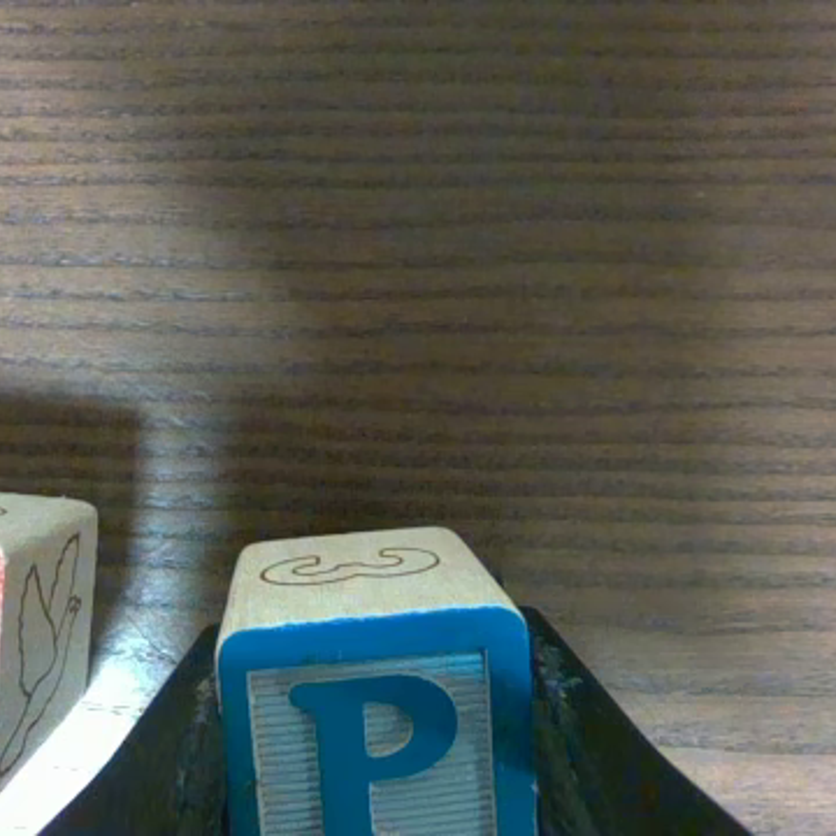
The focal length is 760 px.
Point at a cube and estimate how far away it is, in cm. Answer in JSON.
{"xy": [375, 651], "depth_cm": 7.1}
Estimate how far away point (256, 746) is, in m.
0.071
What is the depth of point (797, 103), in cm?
10.7
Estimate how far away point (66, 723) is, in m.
0.108
